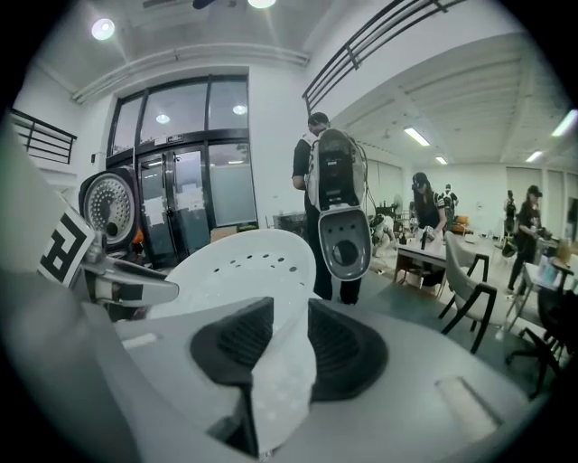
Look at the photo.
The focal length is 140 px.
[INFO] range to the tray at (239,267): 0.20 metres.
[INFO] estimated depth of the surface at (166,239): 2.23 metres.
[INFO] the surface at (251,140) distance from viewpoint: 2.33 metres.
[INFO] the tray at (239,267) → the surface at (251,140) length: 2.90 metres.
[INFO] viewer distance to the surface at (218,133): 2.24 metres.
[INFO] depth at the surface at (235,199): 2.70 metres.
